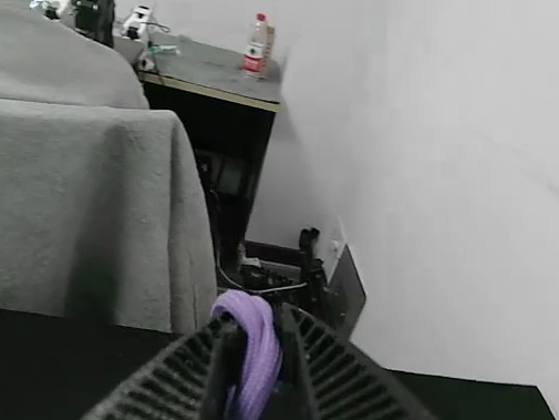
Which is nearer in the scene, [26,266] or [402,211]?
[26,266]

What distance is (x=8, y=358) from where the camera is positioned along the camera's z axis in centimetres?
51.5

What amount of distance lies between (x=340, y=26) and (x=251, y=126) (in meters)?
0.550

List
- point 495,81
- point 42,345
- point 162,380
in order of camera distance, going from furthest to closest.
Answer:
point 495,81
point 42,345
point 162,380

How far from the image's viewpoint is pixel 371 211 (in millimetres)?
1698

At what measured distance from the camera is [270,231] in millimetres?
2484

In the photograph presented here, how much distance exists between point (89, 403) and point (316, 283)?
1.683 meters

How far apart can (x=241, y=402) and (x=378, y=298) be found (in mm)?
1411

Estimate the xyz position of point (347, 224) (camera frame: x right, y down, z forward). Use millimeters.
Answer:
(268, 57, 1973)

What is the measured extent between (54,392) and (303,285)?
1724mm

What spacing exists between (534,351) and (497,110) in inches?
19.25

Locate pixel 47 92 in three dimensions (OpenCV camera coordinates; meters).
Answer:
(-0.288, -0.145, 0.634)

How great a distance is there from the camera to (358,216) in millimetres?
1836

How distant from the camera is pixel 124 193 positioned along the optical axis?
0.649 m

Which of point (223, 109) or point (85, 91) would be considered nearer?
point (85, 91)

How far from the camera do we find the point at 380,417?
0.088 meters

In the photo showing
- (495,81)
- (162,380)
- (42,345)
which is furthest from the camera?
(495,81)

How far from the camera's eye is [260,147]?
85.84 inches

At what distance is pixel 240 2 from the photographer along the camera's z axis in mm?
2124

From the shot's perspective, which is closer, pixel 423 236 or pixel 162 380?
pixel 162 380

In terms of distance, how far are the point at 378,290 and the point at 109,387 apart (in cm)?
108.9

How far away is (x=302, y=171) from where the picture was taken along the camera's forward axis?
2347 mm

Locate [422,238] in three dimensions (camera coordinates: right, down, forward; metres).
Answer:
(0.361, 0.073, 1.251)
